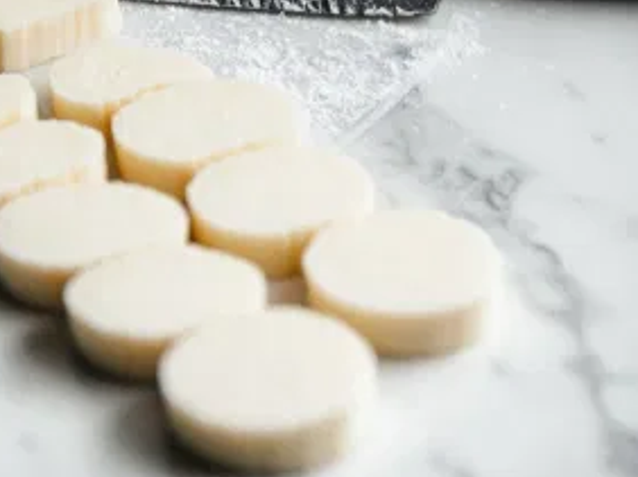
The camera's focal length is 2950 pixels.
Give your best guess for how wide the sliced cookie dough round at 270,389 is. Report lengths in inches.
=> 2.2
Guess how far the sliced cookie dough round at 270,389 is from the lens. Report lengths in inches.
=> 29.9
